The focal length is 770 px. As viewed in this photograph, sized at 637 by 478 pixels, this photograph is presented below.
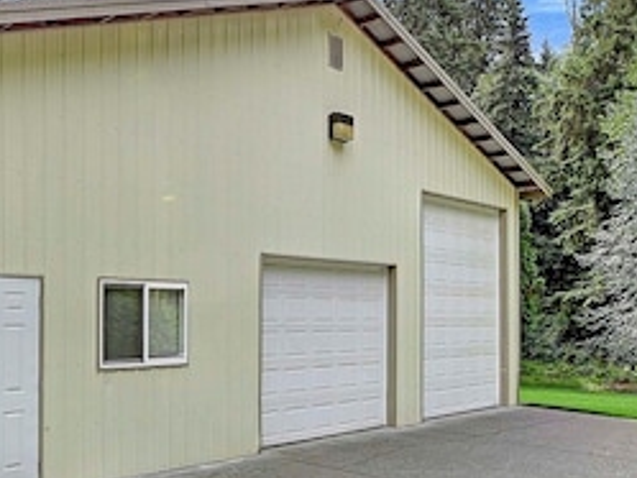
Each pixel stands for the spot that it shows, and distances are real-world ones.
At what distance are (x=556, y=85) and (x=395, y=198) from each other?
1540 cm

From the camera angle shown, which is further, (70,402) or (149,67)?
(149,67)

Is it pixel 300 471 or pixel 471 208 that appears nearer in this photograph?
pixel 300 471

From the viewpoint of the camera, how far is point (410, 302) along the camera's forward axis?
11538mm

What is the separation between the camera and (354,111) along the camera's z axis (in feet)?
35.2

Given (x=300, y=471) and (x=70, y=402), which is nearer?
(x=70, y=402)

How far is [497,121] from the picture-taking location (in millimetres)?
26803

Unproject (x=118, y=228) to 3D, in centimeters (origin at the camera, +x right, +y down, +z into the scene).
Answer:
(-191, -10, 715)

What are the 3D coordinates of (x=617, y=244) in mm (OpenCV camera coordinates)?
(7445, 283, 21982)

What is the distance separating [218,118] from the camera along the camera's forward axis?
851 centimetres

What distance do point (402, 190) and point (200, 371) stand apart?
4.88m

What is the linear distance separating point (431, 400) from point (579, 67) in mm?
15844

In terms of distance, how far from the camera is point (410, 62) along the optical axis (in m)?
11.8

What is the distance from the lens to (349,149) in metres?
10.6

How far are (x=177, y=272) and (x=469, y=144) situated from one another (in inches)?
277

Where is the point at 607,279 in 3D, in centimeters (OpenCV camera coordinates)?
(725, 121, 2197)

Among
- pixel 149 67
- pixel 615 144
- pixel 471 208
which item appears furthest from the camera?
pixel 615 144

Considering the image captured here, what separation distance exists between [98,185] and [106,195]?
0.40 feet

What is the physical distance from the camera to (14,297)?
611 cm

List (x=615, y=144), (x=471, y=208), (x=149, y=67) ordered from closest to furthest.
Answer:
(x=149, y=67) < (x=471, y=208) < (x=615, y=144)

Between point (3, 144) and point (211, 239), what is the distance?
265 cm

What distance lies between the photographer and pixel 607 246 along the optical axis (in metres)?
22.5

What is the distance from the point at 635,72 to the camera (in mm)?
22579
